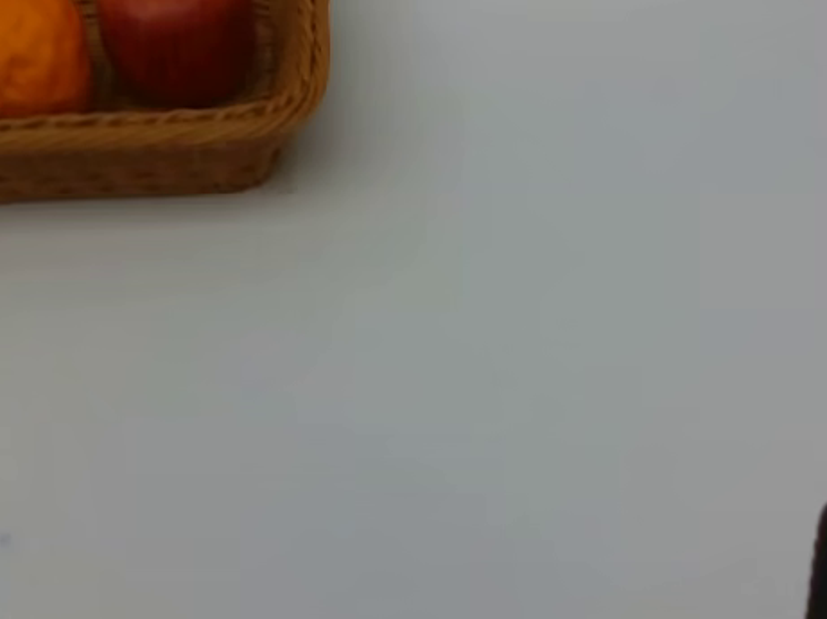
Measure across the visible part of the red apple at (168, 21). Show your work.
Actual span ≈ 7.8 cm
Opposite edges: (99, 21), (253, 21)
Apparent span = 253 - 99 = 154 px
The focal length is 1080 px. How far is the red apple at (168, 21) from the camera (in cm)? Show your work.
Distance = focal length * actual span / apparent span = 1080 * 7.8 / 154 = 54.7 cm
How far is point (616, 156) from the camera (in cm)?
55.6
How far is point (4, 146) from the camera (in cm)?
49.3
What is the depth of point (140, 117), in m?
0.496
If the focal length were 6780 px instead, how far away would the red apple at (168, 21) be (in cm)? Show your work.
Distance = focal length * actual span / apparent span = 6780 * 7.8 / 154 = 343.4 cm
